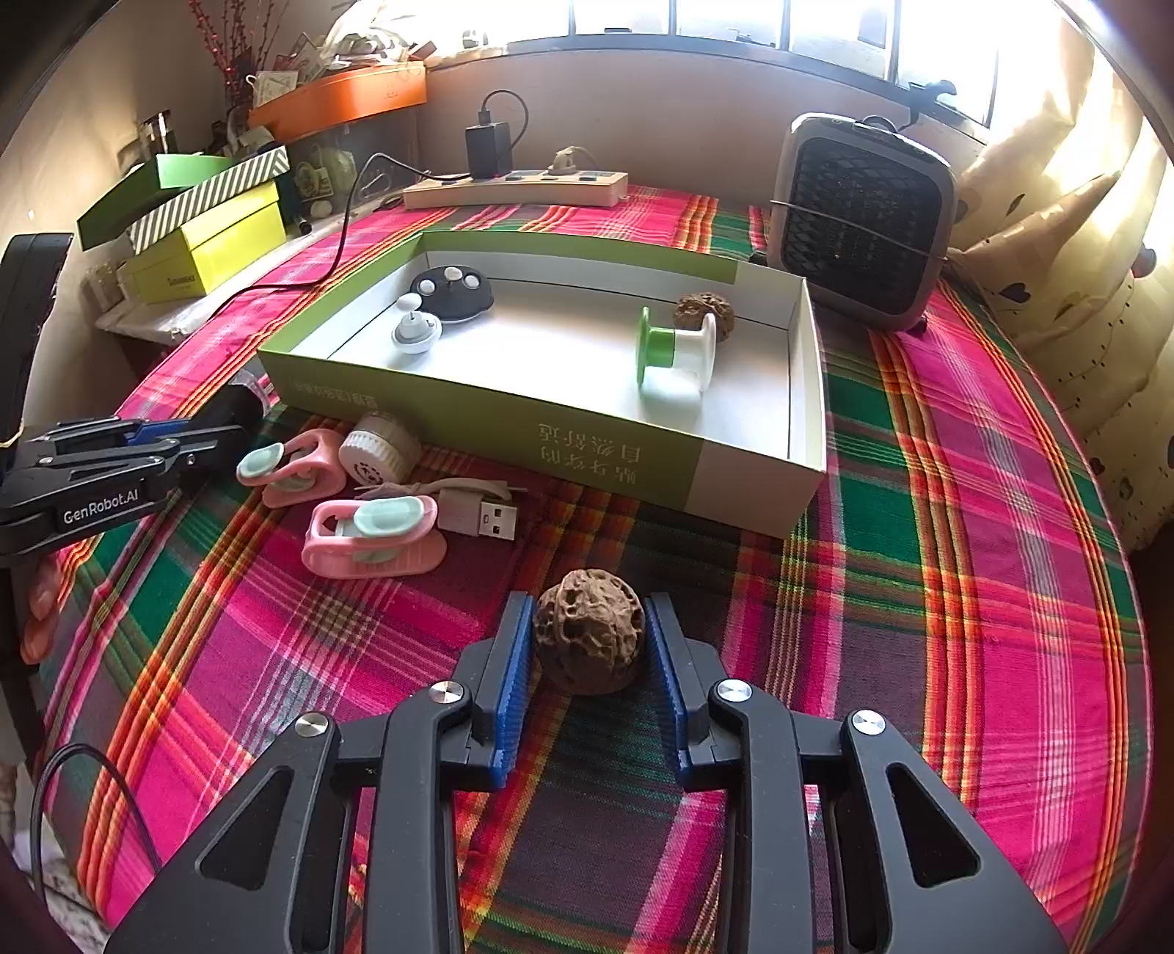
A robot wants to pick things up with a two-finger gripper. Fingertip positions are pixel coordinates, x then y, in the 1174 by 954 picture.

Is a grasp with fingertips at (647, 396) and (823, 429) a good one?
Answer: No

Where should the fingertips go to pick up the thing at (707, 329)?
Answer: [[616, 370], [726, 385]]

